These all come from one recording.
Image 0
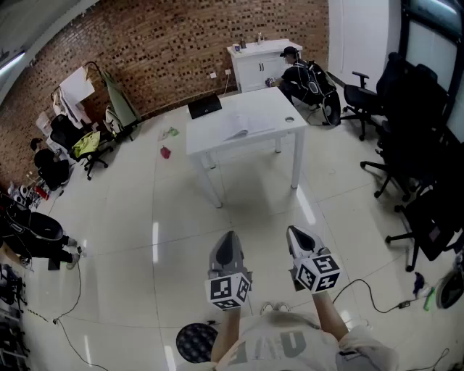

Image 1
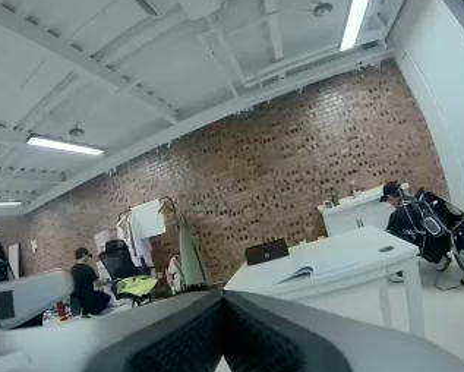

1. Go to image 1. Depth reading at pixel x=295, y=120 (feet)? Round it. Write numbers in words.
Nine feet.
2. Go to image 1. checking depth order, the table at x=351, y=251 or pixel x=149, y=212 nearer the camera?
The table at x=351, y=251.
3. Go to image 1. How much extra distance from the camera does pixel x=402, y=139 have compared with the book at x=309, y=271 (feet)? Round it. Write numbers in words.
Five feet.
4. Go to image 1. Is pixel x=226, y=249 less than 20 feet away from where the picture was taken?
Yes.
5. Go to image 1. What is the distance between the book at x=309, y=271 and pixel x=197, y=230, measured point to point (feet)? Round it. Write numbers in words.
Eight feet.
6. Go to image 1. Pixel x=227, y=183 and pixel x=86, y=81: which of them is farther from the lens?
Pixel x=227, y=183.
